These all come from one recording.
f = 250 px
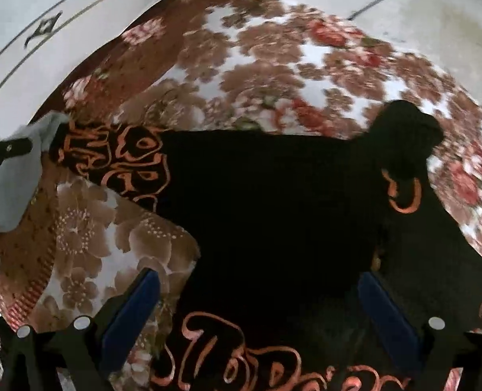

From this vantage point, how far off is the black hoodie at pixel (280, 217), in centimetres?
That's 43.4 centimetres.
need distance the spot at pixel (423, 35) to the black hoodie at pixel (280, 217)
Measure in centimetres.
It comes to 81.0 centimetres.
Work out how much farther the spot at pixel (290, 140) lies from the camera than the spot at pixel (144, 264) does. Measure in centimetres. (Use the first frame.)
The spot at pixel (290, 140) is farther by 11.1 centimetres.
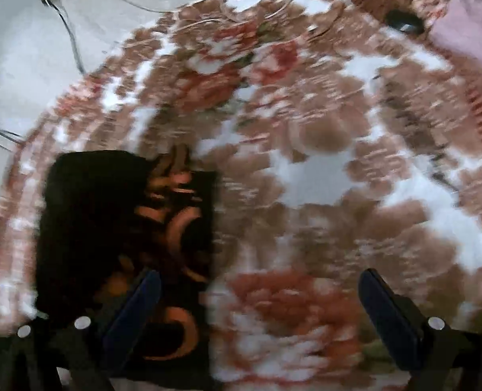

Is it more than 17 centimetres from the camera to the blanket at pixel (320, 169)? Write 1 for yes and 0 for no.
1
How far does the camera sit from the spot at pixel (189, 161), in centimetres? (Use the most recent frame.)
Maybe 35.6 centimetres.
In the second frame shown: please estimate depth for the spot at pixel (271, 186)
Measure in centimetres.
Looks like 30.2 centimetres.
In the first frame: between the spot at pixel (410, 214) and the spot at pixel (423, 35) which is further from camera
That's the spot at pixel (423, 35).
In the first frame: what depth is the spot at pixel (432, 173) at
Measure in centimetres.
The depth is 50.8 centimetres.
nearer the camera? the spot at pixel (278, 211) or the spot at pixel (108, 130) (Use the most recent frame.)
the spot at pixel (278, 211)
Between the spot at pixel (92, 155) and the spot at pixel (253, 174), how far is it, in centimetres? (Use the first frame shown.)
Best guess: 34.9 centimetres.
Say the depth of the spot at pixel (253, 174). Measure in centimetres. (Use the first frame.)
Estimated at 46.6 centimetres.
